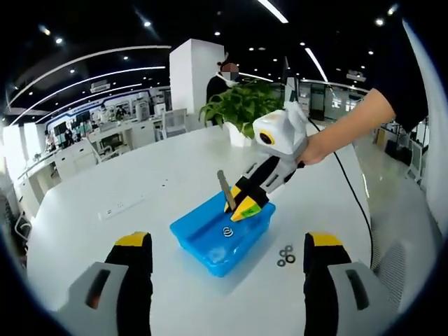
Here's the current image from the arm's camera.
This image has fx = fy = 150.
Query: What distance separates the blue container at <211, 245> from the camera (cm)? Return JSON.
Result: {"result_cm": 24.9}
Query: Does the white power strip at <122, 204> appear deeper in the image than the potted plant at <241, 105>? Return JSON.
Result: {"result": false}
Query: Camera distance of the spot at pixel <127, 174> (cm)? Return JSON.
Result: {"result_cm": 52.1}
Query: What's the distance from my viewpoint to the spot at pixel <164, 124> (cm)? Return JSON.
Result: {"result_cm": 226.4}
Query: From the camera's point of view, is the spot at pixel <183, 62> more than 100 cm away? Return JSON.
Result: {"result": true}
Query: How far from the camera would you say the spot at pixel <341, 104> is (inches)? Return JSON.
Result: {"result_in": 156.8}
